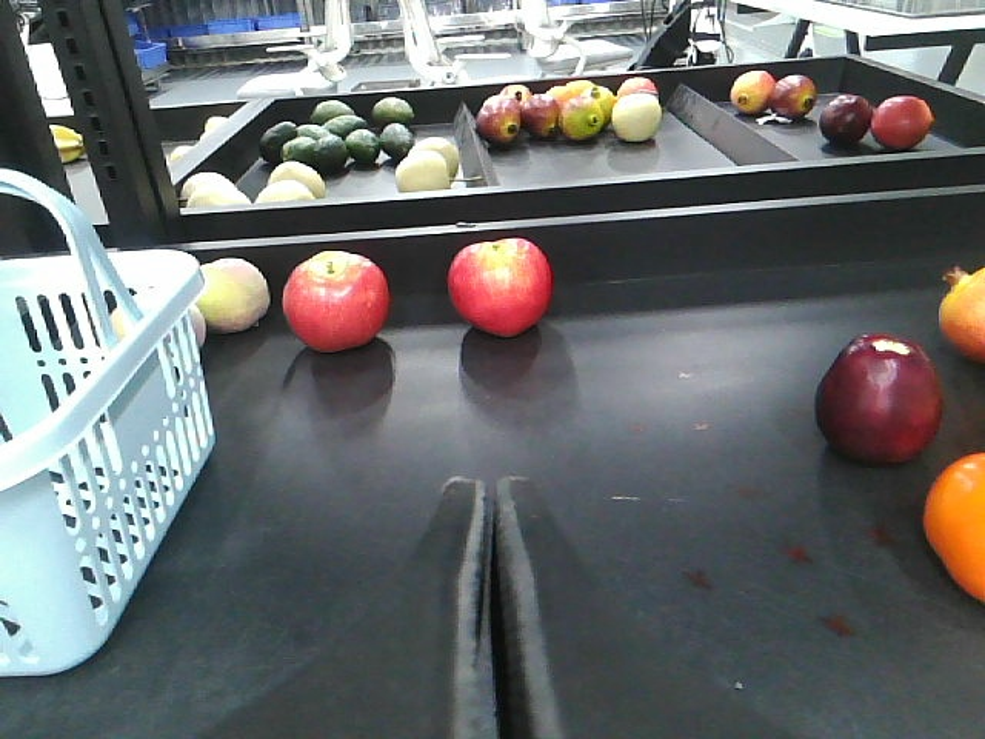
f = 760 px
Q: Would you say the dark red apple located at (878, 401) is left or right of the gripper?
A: right
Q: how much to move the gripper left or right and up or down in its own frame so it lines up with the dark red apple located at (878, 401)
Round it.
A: right 25 cm, then down 14 cm
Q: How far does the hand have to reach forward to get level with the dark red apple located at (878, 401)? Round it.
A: 34 cm
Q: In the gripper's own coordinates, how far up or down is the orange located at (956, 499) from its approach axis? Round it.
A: down 16 cm
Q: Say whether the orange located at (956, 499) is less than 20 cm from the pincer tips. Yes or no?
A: no
